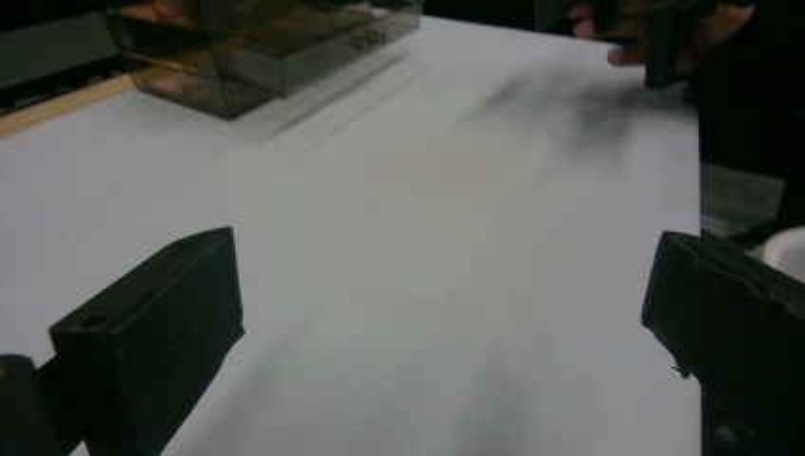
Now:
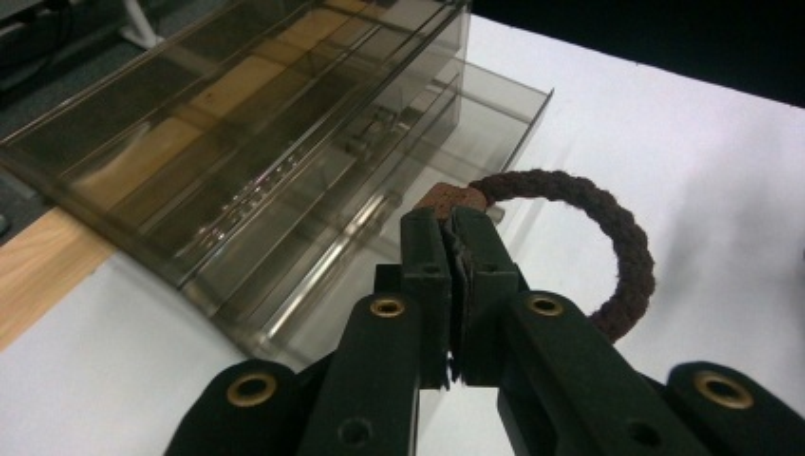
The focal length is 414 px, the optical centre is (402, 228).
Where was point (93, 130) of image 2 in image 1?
out of view
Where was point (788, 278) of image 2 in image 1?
[573, 96]
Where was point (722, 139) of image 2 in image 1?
[547, 54]
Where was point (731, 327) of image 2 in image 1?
[533, 110]
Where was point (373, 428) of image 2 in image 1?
on the gripper
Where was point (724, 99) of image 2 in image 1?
[552, 41]
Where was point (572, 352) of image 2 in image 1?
on the gripper
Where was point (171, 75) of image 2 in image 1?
out of view
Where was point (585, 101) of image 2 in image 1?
[462, 41]
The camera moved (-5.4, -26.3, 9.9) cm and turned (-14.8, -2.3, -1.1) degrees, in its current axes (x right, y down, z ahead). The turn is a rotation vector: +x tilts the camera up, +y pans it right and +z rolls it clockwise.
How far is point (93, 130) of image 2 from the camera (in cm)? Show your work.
In image 1: out of view, so can't triangulate
Depth ≈ 20.8 cm
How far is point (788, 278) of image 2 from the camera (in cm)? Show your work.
In image 1: (573, 96)
Lens distortion: small
Without the rotation = (573, 96) rotated by (14.8, 2.3, 1.1) degrees = (621, -36)
Disparity in y = -36 - 278 = -314 px
Pixels from centre = -36 - 228 = -264 px
Depth = (focal length × move down - pixels from centre × move ahead) / disparity = (414 × (-26.3) - (-264) × 9.9) / (-314) = (-10888.2 - (-2613.6)) / (-314) = -8274.6 / (-314) = 26.4 cm
